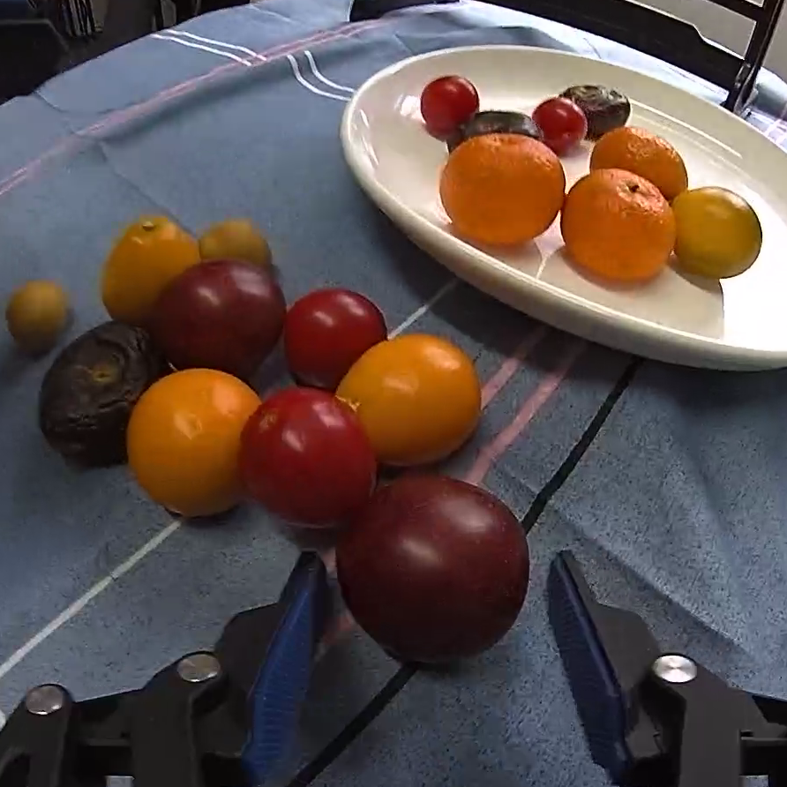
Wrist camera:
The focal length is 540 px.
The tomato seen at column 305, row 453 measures 3.0 centimeters across.
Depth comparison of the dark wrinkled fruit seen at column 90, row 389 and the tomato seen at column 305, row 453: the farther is the dark wrinkled fruit.
